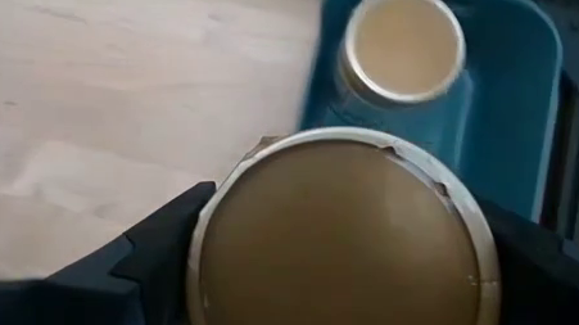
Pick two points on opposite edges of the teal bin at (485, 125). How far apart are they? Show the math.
Real span ≈ 14.6 cm
Edge pixels: (316, 58), (555, 113)
Span in the image = sqrt((555 - 316)^2 + (113 - 58)^2) = 245 px
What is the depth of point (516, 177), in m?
0.251
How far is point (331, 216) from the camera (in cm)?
7.2
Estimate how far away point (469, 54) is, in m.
0.301
